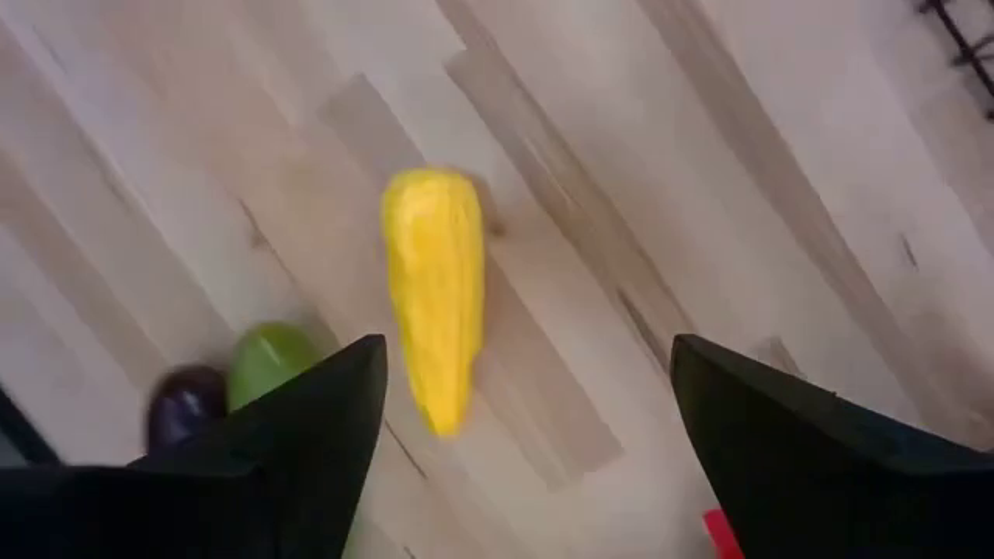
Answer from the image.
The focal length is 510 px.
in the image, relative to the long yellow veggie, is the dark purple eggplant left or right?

left

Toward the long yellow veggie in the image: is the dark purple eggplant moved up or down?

up

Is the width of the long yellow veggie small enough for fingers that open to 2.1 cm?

no

